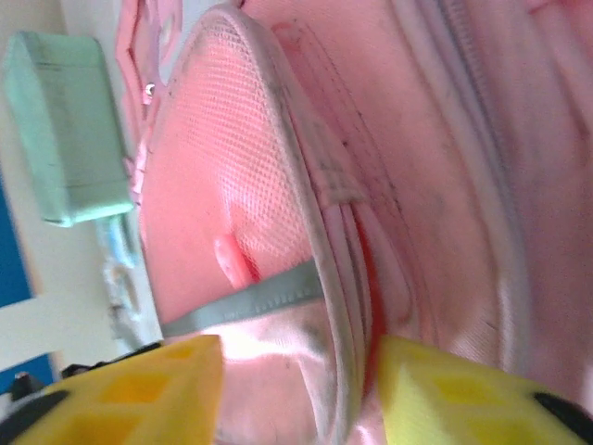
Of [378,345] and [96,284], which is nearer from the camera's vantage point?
[378,345]

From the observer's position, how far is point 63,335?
0.739 m

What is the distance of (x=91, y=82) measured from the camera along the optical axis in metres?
0.485

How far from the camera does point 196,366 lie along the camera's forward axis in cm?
7.8

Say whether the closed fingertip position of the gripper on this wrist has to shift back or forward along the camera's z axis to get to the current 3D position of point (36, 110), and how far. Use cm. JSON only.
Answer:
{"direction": "forward", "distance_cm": 38.1}

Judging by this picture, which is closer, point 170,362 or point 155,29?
point 170,362

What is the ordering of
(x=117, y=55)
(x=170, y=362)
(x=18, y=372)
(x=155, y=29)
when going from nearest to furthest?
1. (x=170, y=362)
2. (x=155, y=29)
3. (x=117, y=55)
4. (x=18, y=372)

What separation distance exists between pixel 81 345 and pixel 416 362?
0.879 m

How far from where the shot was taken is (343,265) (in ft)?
0.261

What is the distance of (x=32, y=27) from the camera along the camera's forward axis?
60.2 cm

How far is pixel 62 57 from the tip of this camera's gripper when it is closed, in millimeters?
536

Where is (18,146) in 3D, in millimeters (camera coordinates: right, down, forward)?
(-477, -130, 621)

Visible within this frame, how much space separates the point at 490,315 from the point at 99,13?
0.573 metres

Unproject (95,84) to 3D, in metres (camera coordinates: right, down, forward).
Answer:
(-0.270, -0.187, 0.489)

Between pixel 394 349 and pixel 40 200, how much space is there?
0.684m

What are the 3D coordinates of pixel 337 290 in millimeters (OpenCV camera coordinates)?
(9, 14, 78)

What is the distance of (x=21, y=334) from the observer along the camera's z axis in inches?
26.96

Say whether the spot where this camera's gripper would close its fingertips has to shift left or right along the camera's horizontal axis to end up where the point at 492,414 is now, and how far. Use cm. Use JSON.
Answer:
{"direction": "right", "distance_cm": 3.1}

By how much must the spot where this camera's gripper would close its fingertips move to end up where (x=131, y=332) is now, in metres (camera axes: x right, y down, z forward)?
(-0.327, 0.185, 0.626)

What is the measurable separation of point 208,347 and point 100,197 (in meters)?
0.489

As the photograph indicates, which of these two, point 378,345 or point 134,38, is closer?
point 378,345

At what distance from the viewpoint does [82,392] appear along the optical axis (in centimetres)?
6.4

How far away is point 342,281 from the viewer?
0.259 ft

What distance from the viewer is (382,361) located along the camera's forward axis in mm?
92

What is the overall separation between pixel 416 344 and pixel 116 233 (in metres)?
0.594

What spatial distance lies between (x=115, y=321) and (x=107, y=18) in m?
0.603

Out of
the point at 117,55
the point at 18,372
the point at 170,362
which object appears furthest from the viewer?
the point at 18,372
